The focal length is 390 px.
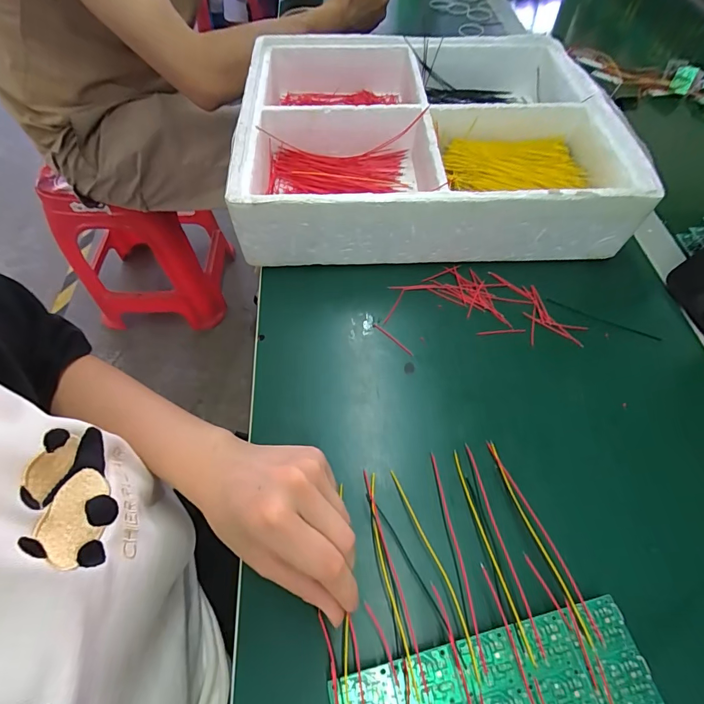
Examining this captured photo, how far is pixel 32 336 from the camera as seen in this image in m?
0.278

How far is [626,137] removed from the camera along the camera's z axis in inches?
14.61

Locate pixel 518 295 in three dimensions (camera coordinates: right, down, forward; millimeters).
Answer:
(160, -55, 372)

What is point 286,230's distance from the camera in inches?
13.71

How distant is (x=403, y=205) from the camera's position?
1.074 ft

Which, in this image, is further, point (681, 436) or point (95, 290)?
point (95, 290)

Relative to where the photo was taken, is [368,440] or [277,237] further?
[277,237]

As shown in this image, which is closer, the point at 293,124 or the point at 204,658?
the point at 204,658

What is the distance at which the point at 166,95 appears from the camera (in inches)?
27.59

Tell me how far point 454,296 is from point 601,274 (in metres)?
0.154

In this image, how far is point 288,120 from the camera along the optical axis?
412mm

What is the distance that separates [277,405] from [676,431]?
0.315 metres

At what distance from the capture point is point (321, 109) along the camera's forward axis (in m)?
0.413

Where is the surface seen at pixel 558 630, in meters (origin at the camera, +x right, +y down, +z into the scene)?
(0.121, 0.162, 0.227)

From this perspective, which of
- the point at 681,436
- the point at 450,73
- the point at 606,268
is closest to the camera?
the point at 681,436

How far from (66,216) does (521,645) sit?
1.180 meters

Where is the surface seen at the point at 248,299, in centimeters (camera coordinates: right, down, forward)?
(-34.9, -17.8, 131.7)

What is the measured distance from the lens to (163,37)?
0.503 metres

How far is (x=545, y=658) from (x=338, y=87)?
60.0cm

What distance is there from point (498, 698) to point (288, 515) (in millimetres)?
152

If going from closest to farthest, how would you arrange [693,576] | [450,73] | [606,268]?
1. [693,576]
2. [606,268]
3. [450,73]

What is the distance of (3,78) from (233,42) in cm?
49.0

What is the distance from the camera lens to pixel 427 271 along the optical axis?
1.271 feet
